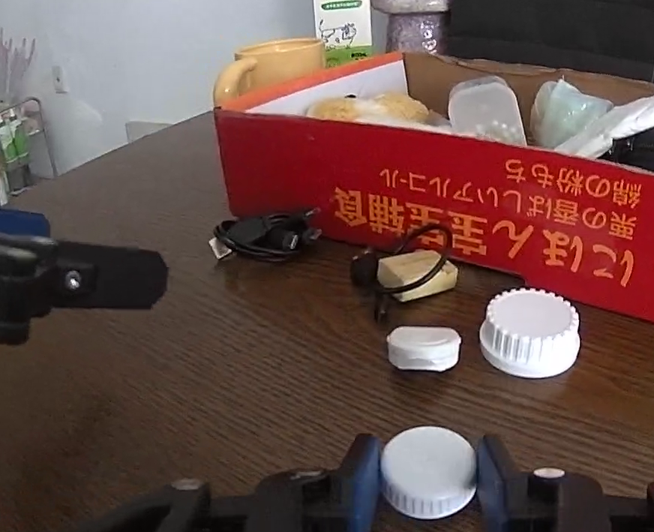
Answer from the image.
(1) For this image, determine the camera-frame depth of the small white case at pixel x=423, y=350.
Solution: 20.0 centimeters
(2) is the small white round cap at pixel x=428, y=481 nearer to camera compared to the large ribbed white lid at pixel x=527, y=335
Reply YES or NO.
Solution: YES
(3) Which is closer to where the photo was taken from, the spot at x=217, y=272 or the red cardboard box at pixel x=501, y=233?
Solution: the red cardboard box at pixel x=501, y=233
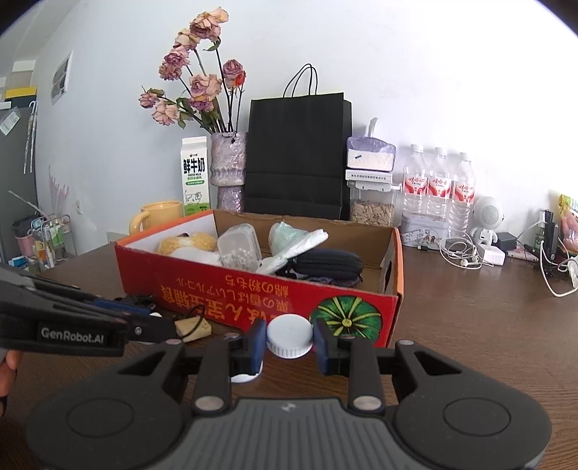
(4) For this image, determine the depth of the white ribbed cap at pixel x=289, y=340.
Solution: 13.3 centimeters
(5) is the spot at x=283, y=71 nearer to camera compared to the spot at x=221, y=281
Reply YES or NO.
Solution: NO
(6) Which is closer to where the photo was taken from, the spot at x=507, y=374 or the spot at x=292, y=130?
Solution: the spot at x=507, y=374
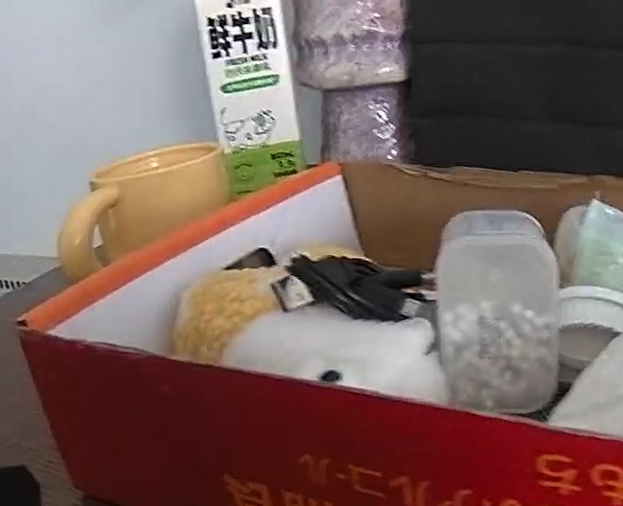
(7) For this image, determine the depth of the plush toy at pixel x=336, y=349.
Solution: 22.6 centimeters
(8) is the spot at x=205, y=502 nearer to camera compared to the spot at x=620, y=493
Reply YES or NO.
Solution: NO
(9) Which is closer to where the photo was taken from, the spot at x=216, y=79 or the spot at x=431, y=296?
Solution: the spot at x=431, y=296
